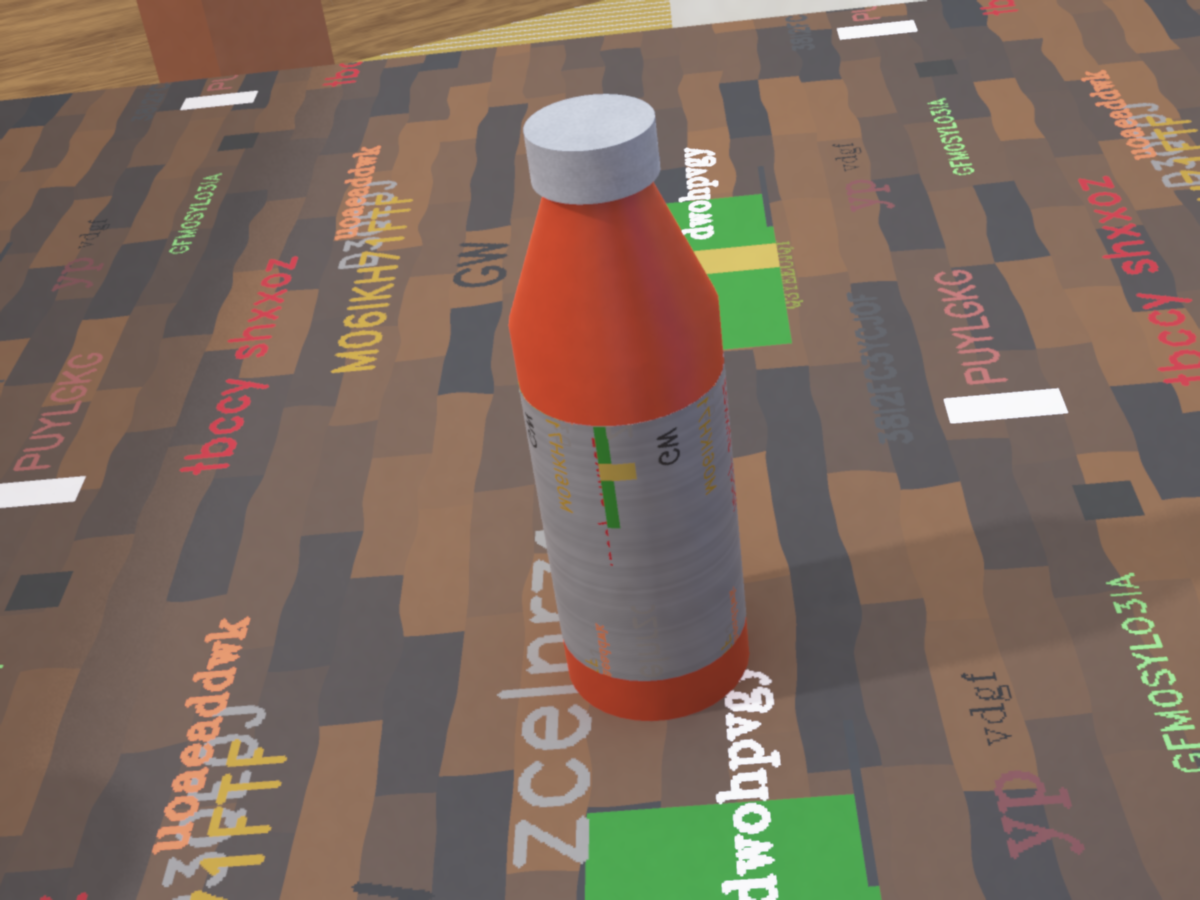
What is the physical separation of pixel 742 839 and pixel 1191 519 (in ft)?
0.583

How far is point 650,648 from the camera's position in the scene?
0.430 metres

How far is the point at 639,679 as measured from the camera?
1.434ft

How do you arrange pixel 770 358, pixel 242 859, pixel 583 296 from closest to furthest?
1. pixel 583 296
2. pixel 242 859
3. pixel 770 358

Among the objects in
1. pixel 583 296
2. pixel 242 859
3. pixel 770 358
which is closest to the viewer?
pixel 583 296

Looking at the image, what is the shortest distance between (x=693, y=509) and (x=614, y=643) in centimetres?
4.7

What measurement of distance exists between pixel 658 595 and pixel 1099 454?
177 mm

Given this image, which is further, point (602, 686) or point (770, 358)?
point (770, 358)

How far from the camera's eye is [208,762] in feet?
1.485

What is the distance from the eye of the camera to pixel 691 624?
42.9 centimetres

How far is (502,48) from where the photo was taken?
85.7cm

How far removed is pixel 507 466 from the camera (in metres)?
0.551

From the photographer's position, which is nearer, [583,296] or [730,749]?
[583,296]

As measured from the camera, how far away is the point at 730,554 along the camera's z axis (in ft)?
1.410

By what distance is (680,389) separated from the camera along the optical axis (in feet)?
1.276

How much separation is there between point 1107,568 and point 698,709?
128 mm

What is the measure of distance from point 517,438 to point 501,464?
0.050ft

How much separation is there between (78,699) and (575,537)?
6.59 inches

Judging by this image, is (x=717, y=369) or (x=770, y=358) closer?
(x=717, y=369)

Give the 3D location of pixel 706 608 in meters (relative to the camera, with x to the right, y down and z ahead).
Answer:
(0.028, 0.041, 0.429)

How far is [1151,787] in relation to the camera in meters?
0.407

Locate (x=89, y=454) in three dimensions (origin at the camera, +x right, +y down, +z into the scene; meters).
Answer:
(-0.182, 0.002, 0.587)

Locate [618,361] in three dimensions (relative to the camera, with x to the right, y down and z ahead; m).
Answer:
(0.004, -0.020, 0.380)
